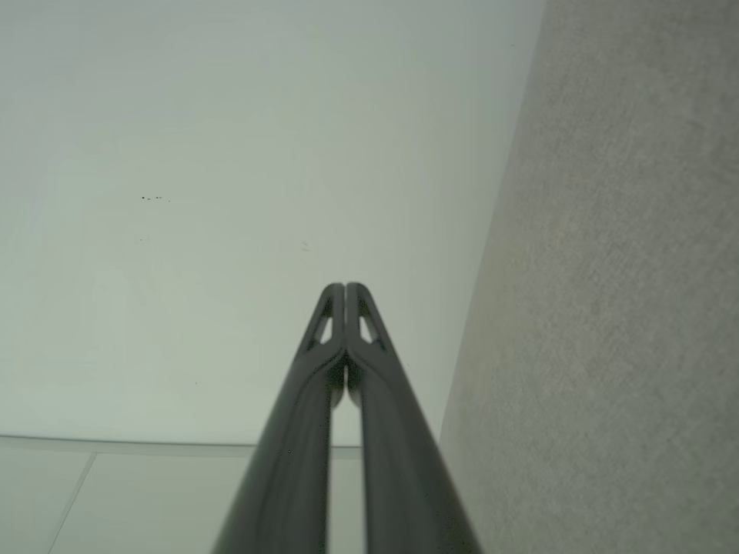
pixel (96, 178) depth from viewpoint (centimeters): 57.7
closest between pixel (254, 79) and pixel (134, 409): pixel (254, 79)
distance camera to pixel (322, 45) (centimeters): 47.8
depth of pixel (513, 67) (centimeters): 49.3
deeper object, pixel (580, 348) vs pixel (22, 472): pixel (22, 472)
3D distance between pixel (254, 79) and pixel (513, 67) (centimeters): 34.5
